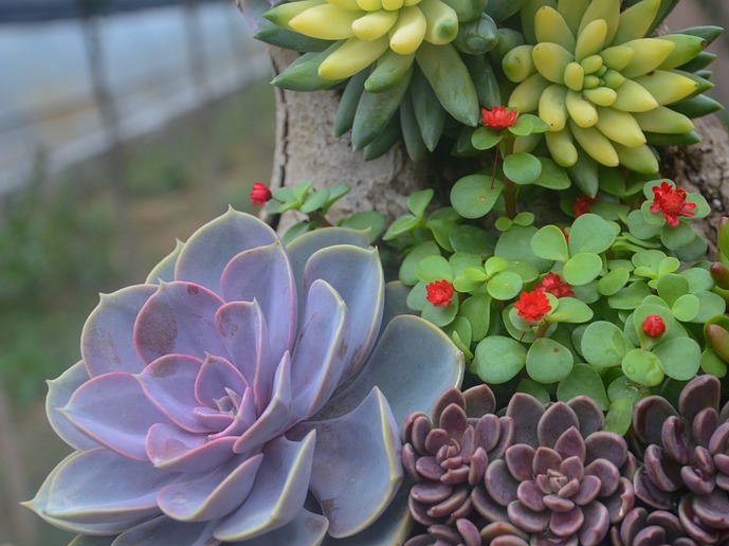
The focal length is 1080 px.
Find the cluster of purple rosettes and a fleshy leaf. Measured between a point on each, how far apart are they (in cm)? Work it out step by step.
Cluster of purple rosettes: at (619, 519), depth ≈ 32.6 cm
Fleshy leaf: at (356, 465), depth ≈ 34.3 cm
Difference across the image ≈ 8.3 cm
Depth difference = 34.3 - 32.6 = 1.7 cm
Total distance = √(difference across the image² + depth difference²) = √(8.3² + 1.7²) = 8.5 cm
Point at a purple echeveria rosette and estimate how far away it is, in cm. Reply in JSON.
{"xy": [235, 430], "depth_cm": 33.5}
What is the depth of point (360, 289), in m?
0.37
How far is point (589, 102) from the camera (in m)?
0.40
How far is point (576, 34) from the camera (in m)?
0.41
